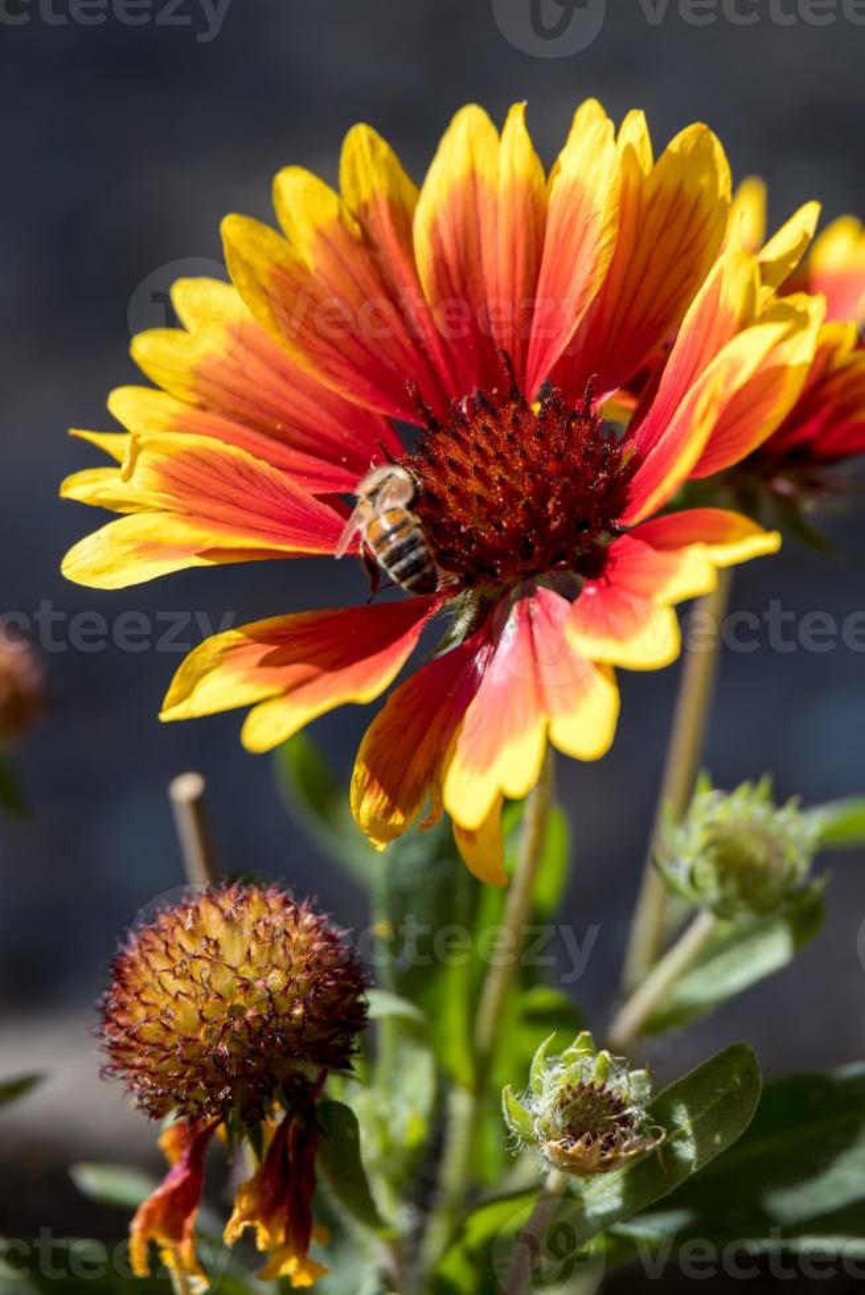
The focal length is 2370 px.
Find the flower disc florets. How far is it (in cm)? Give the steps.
Location: (230, 1003)
Endpoints: (109, 1053), (352, 956)
Apparent size = sqrt((352 - 109)**2 + (1053 - 956)**2) = 262 px
Real size ~ 2.2 cm
Distance from the camera = focal length * real size / apparent size = 2370 * 2.2 / 262 = 19.9 cm
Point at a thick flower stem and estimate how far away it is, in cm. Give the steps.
Location: (486, 1028)
Endpoints: (422, 1286), (549, 751)
Apparent size = sqrt((549 - 422)**2 + (1286 - 751)**2) = 550 px
Real size ~ 5.6 cm
Distance from the camera = focal length * real size / apparent size = 2370 * 5.6 / 550 = 24.1 cm
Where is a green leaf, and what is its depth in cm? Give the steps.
Location: (687, 1141)
Endpoints: (576, 1236), (755, 1061)
Apparent size = sqrt((755 - 576)**2 + (1236 - 1061)**2) = 250 px
Real size ~ 2.1 cm
Distance from the camera = focal length * real size / apparent size = 2370 * 2.1 / 250 = 19.9 cm
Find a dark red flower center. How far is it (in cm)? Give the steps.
Location: (517, 486)
Endpoints: (417, 497), (631, 473)
Apparent size = sqrt((631 - 417)**2 + (497 - 473)**2) = 215 px
Real size ~ 2.0 cm
Distance from the camera = focal length * real size / apparent size = 2370 * 2.0 / 215 = 22.0 cm
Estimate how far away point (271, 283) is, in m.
0.22
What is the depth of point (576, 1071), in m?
0.19
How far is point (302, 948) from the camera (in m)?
0.20
